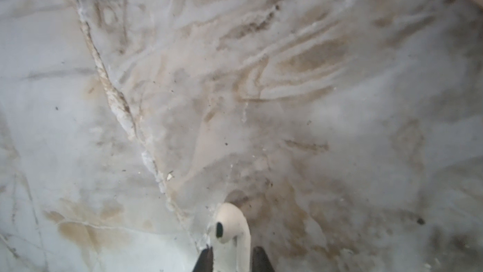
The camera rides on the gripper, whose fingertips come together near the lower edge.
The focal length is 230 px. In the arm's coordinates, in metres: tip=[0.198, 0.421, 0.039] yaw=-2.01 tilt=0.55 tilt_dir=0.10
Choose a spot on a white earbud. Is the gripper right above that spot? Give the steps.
White earbud: at (232, 226)
Spot straight below the gripper: (242, 239)
Offset right in the picture ≈ -0.005 m
Offset up in the picture ≈ 0.006 m
Picture right, in the arm's axes = (cos(yaw), sin(yaw)) = (cos(-2.01), sin(-2.01)) = (-0.425, -0.905)
Picture up, in the arm's axes = (-sin(yaw), cos(yaw)) = (0.905, -0.425)
Move = offset right × picture right + offset up × picture up = -0.005 × (-0.425, -0.905) + 0.006 × (0.905, -0.425) = (0.008, 0.002) m
Goal = tip + move = (0.198, 0.421) + (0.008, 0.002) = (0.206, 0.423) m
Length of the move = √(0.008² + 0.002²) = 0.008 m
Lined up (within 0.02 m)? 0.008 < 0.02, so yes
